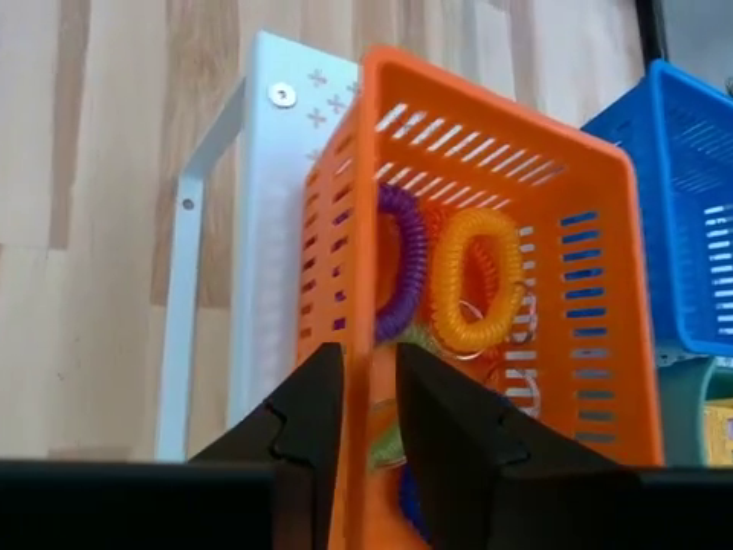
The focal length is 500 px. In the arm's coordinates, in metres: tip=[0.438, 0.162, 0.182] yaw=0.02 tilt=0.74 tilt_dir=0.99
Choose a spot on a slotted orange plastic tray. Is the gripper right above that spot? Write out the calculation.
Slotted orange plastic tray: at (475, 306)
Spot straight below the gripper: (368, 361)
Gap right in the picture ≈ 0.071 m
Gap up in the picture ≈ 0.024 m
Picture right, in the arm's axes = (cos(yaw), sin(yaw)) = (cos(0.02), sin(0.02)) = (1.000, 0.020)
Picture up, in the arm's axes = (-sin(yaw), cos(yaw)) = (-0.020, 1.000)
Move = gap right · picture right + gap up · picture up = 0.071 · (1.000, 0.020) + 0.024 · (-0.020, 1.000) = (0.071, 0.025) m
Target = tip + move = (0.438, 0.162) + (0.071, 0.025) = (0.509, 0.187) m
Distance to move = √(0.071² + 0.025²) = 0.075 m
Lined up (within 0.02 m)? 0.075 ≥ 0.02, so no
